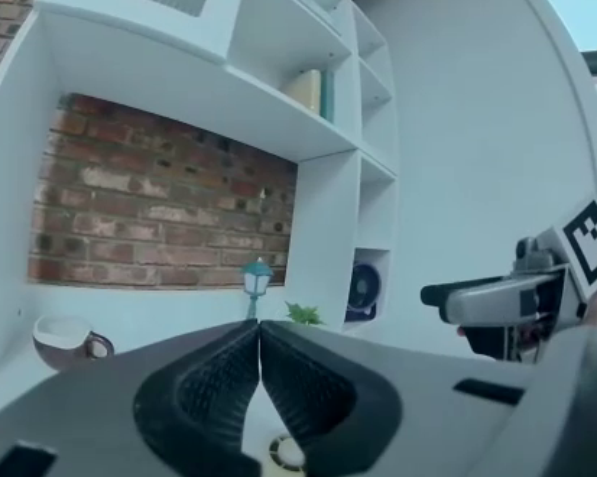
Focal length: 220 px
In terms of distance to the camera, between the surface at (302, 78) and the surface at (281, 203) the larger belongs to the surface at (281, 203).
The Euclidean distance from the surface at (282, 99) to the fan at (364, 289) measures 58.0 cm.
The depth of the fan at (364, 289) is 68.7 cm.
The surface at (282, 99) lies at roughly 36.5 cm from the camera.
